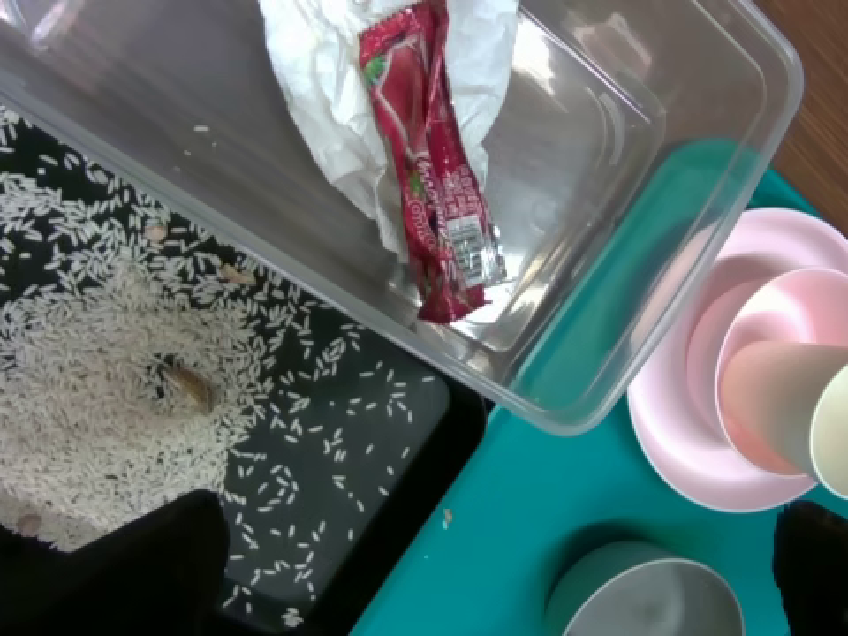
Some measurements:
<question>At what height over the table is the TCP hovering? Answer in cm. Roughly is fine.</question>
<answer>The tips are 22 cm up.</answer>
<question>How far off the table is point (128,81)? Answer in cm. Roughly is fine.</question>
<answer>It's 0 cm up.</answer>
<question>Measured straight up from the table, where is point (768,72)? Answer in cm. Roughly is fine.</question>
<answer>Its height is 9 cm.</answer>
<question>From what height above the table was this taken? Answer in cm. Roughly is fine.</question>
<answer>The camera is at 30 cm.</answer>
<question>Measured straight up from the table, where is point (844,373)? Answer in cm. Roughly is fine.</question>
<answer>It's 9 cm up.</answer>
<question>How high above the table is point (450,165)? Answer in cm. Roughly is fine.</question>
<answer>Its height is 4 cm.</answer>
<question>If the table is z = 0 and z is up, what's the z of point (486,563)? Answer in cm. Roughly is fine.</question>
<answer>It's 0 cm up.</answer>
